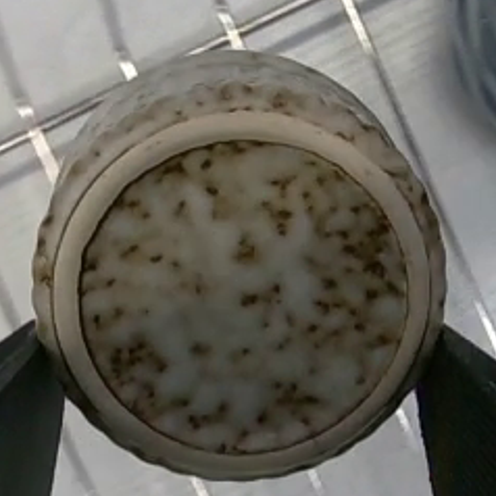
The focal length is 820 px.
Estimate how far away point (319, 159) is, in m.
0.118
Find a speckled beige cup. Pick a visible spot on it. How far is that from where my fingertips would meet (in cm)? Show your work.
Where the fingertips would meet: at (238, 326), depth ≈ 14.9 cm
Speckled beige cup: at (240, 282), depth ≈ 12.2 cm
Forward = object depth - fingertip depth = 12.2 - 14.9 = -2.7 cm
Right of the fingertips ≈ 0.1 cm
Down from the fingertips ≈ -1.0 cm
Total distance = √(forward² + right² + down²) = √((-2.7)² + 0.1² + (-1.0)²) = 2.9 cm
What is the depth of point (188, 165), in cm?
11.8
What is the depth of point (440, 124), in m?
0.236
